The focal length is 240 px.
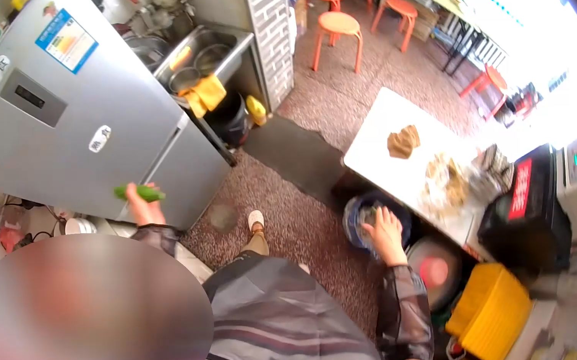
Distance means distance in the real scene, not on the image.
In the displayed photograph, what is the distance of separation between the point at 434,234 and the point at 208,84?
4.440 feet

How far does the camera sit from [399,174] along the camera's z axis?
0.934 meters

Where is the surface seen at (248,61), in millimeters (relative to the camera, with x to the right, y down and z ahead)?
(-191, -617, 1089)

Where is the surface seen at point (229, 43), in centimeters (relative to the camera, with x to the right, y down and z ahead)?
(-26.8, -66.5, 96.4)

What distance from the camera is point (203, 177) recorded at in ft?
4.940

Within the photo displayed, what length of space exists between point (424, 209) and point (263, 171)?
0.979 m

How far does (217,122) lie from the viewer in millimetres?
1483

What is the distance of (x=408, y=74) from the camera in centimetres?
169.6

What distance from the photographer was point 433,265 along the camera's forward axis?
954 millimetres

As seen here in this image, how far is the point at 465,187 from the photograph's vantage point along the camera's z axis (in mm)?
865

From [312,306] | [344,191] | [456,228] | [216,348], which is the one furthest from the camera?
[344,191]

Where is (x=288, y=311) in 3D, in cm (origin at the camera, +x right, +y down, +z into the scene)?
(0.3, 19.3, 30.9)

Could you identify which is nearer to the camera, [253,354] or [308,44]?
[253,354]

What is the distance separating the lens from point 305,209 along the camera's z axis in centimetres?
142.9

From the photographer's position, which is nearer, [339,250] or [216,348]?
[216,348]

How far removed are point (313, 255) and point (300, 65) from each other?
1.514 m

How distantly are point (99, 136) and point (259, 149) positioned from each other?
118.2 centimetres

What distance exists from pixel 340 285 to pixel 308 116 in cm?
113.1

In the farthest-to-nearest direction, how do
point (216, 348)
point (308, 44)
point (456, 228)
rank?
1. point (308, 44)
2. point (456, 228)
3. point (216, 348)

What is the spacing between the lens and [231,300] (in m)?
0.309

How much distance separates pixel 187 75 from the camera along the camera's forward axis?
3.350 feet

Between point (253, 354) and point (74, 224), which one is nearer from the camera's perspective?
point (253, 354)

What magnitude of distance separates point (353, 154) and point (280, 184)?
0.631 m
